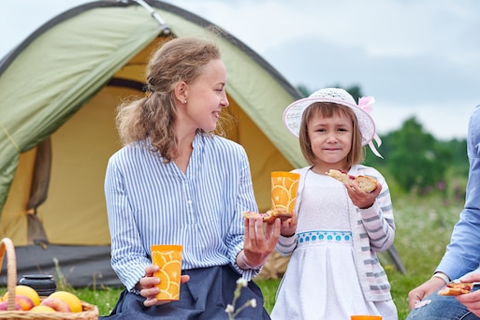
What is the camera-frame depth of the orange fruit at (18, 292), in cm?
271.1
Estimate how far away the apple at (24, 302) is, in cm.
259.9
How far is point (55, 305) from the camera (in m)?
2.592
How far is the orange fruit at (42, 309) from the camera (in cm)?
247.9
